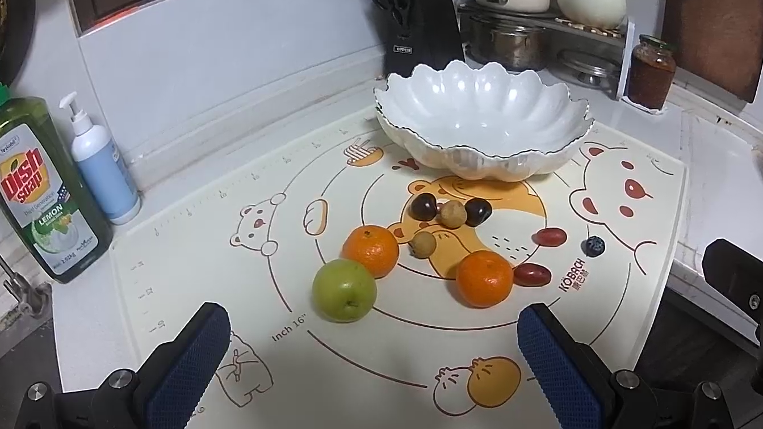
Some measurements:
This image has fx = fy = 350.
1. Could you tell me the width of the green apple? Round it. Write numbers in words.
Five centimetres.
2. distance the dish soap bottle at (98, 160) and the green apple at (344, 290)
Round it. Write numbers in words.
Thirty-four centimetres.
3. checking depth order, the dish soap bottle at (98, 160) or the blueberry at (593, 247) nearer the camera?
The blueberry.
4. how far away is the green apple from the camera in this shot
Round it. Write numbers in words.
Twenty-four centimetres.
